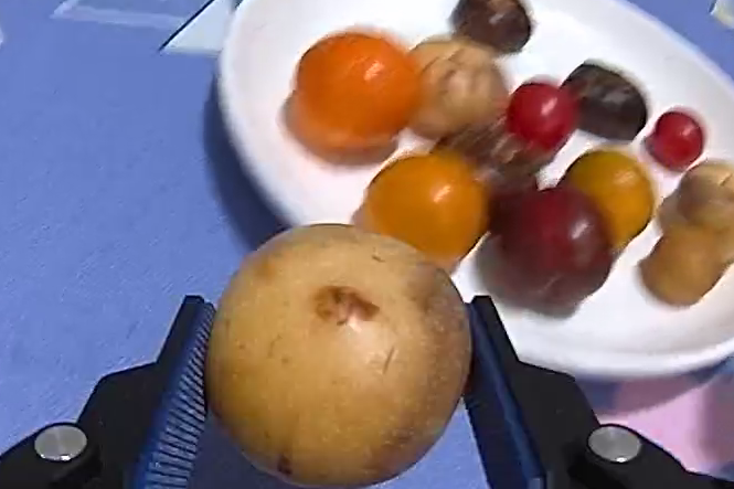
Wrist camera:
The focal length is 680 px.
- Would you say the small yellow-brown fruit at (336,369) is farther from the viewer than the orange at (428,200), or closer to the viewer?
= closer
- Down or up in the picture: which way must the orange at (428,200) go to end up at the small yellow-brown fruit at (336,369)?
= down
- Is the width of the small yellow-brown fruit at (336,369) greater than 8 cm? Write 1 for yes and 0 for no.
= 0
